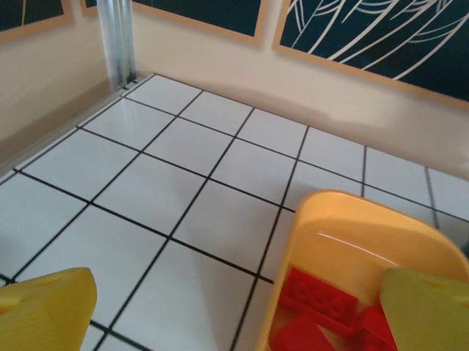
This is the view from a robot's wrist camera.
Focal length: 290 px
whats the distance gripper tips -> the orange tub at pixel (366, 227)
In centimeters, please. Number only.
25.9

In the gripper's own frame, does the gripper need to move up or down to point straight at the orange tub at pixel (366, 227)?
down

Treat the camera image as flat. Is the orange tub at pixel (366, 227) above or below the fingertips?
above

